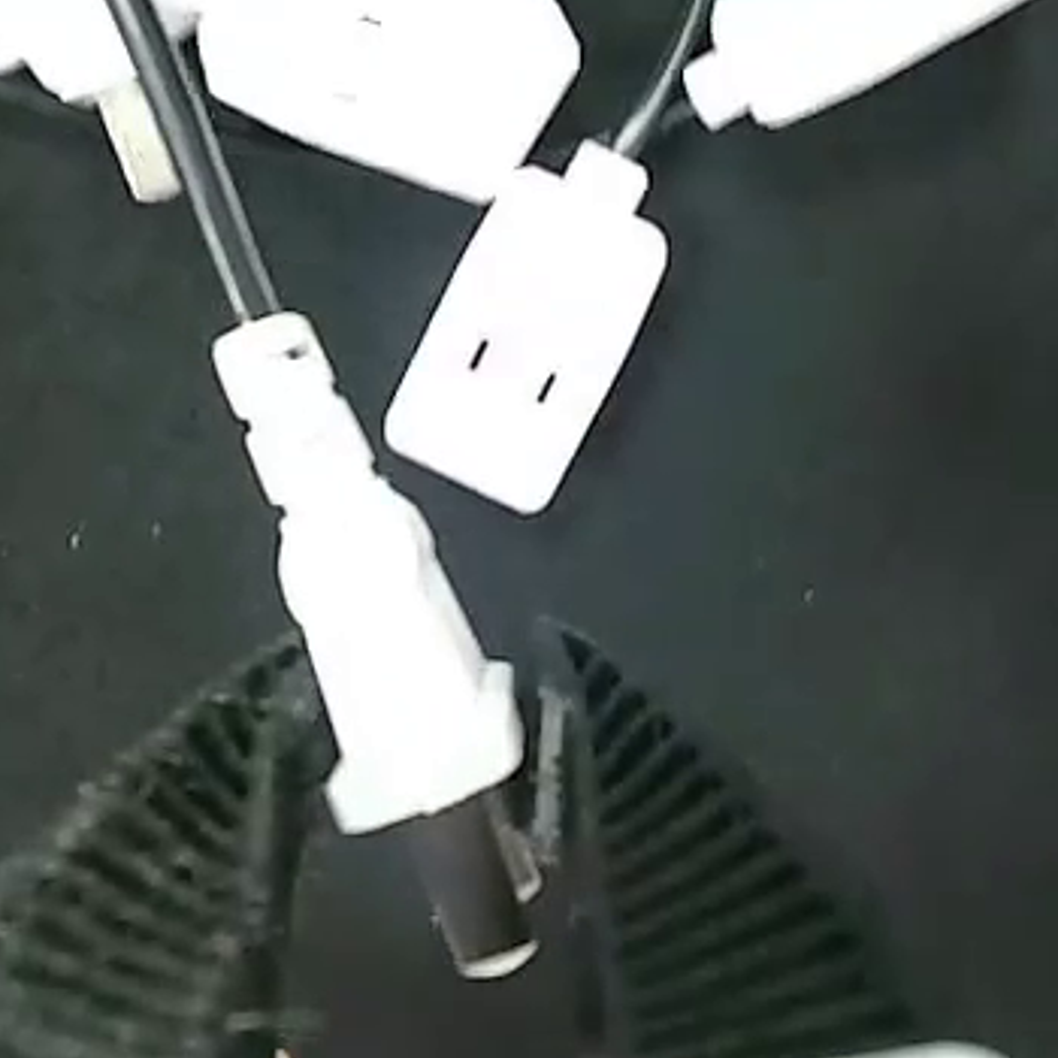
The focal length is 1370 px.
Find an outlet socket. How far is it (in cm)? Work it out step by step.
Position in the image: (527, 337)
Opposite edges: (456, 483), (618, 158)
Size in pixels = √((618 − 456)² + (483 − 158)²) = 363 px
Physical size ≈ 5.7 cm
Distance = focal length × physical size / size in pixels = 1370 × 5.7 / 363 = 21.5 cm
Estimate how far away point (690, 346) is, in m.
0.237
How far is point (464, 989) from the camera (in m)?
0.273
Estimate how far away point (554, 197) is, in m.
0.211
